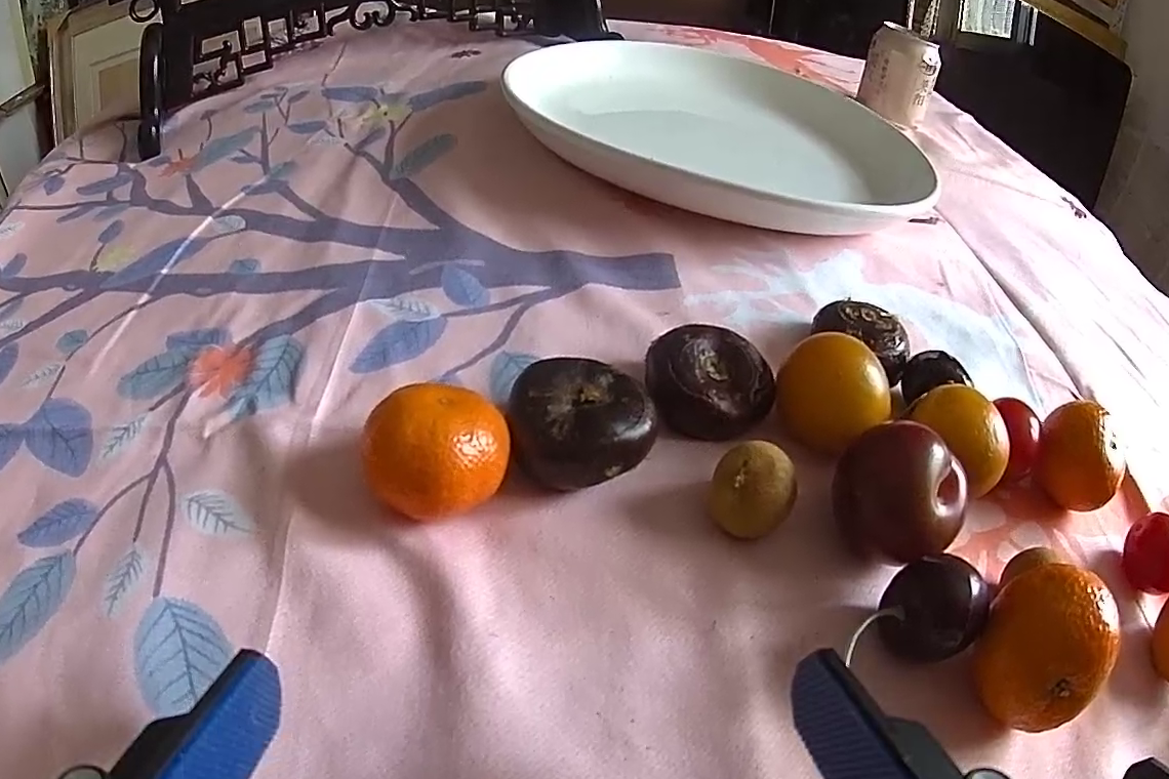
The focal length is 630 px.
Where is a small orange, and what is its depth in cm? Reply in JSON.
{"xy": [433, 445], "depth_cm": 14.9}
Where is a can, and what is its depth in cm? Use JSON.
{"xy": [900, 75], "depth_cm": 38.6}
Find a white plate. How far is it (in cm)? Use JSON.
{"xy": [700, 130], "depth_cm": 33.6}
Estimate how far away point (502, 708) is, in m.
0.136
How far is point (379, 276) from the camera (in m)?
0.234
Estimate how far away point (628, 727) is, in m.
0.135
